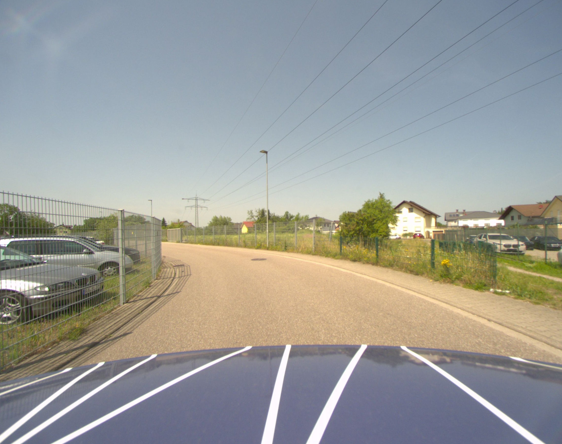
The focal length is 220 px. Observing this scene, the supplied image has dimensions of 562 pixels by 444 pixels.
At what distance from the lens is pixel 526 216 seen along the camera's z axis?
5012 cm

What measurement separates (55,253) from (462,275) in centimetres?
820

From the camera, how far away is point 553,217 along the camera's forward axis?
114ft

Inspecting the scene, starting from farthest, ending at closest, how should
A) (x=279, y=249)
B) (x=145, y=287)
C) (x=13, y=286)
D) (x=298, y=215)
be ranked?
1. (x=298, y=215)
2. (x=279, y=249)
3. (x=145, y=287)
4. (x=13, y=286)

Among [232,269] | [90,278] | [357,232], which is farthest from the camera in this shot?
[357,232]

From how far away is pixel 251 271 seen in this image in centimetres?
948

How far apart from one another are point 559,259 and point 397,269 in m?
7.30

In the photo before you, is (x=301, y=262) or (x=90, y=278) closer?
(x=90, y=278)

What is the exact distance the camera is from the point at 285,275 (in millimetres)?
8269

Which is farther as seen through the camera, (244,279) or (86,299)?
(244,279)

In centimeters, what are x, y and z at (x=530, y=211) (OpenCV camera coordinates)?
(5854, -244, 5049)

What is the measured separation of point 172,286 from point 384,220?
32717 mm

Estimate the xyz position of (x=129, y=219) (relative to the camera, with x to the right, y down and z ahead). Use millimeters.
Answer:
(-3696, -53, 5618)

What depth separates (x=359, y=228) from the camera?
65.4 feet

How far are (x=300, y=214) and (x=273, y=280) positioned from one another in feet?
199

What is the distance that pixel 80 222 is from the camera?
12.8 ft

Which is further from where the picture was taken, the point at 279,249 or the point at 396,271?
the point at 279,249

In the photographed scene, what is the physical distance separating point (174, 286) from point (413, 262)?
27.3ft

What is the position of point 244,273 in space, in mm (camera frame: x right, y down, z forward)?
(-1478, 2065, 8992)

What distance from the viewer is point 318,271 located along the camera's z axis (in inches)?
346

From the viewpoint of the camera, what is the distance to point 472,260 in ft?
19.2

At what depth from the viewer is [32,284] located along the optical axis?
3.06 metres

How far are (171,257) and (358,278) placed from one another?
41.6 feet
